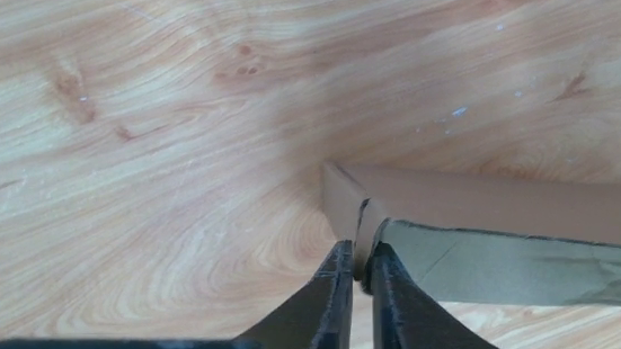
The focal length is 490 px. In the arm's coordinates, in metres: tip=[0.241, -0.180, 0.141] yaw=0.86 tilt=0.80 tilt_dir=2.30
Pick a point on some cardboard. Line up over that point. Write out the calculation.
Cardboard: pixel (507, 241)
Where the gripper would land: (359, 249)
Offset right in the picture ≈ 0.046 m
Offset up in the picture ≈ 0.002 m
Picture right, in the arm's axes = (cos(yaw), sin(yaw)) = (cos(0.86), sin(0.86)) = (0.652, 0.758)
Picture up, in the arm's axes = (-sin(yaw), cos(yaw)) = (-0.758, 0.652)
Move = offset right * picture right + offset up * picture up = 0.046 * (0.652, 0.758) + 0.002 * (-0.758, 0.652) = (0.028, 0.036) m
New position = tip + move = (0.241, -0.180) + (0.028, 0.036) = (0.269, -0.144) m
Length of the move = sqrt(0.028^2 + 0.036^2) = 0.046 m
Lined up to begin with (within 0.02 m)? 0.046 >= 0.02, so no
